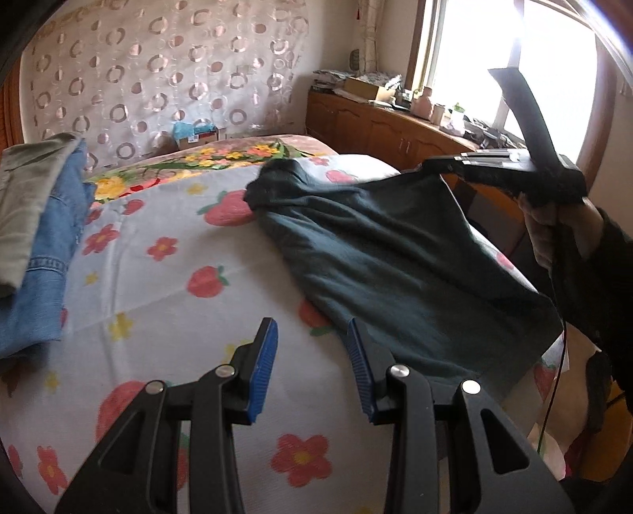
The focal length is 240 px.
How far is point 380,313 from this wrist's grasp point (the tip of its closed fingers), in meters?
0.063

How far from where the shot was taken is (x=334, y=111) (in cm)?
166.5

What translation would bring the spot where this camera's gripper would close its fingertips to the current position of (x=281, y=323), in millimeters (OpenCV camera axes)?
(-23, 9, 39)

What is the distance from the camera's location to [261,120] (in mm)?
1739

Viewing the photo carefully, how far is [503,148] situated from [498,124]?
0.296 metres

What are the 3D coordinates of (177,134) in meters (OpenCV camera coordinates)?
(-1.011, -0.951, 1.405)

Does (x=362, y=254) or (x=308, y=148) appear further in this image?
(x=308, y=148)

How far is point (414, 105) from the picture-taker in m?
1.317

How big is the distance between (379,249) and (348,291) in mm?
62

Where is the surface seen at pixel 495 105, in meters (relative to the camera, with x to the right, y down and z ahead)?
(1.220, -1.061, 1.024)

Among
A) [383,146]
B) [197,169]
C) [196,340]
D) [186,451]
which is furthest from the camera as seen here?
[383,146]

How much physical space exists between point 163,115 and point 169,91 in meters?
0.194

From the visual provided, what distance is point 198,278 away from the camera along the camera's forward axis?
0.188 meters

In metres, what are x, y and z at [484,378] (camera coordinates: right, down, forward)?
(0.134, 0.091, 0.139)

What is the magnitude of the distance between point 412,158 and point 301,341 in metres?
1.451

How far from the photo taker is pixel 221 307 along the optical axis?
172mm

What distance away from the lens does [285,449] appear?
0.108 metres

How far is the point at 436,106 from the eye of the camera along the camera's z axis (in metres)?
1.185

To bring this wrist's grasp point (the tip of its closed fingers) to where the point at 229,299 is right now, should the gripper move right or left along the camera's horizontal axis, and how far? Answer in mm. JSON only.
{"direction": "left", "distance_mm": 65}

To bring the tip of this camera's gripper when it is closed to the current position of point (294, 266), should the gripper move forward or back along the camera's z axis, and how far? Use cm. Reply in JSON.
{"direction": "forward", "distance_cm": 6.9}

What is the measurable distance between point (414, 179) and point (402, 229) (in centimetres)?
7.0

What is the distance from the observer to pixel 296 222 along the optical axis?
8.72 inches

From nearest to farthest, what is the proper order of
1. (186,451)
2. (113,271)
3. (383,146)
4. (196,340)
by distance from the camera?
(186,451)
(196,340)
(113,271)
(383,146)

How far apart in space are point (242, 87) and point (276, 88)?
287 millimetres

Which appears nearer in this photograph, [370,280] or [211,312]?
[211,312]

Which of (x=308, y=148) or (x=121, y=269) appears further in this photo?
(x=308, y=148)

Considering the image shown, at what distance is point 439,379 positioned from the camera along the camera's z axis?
5.36 inches
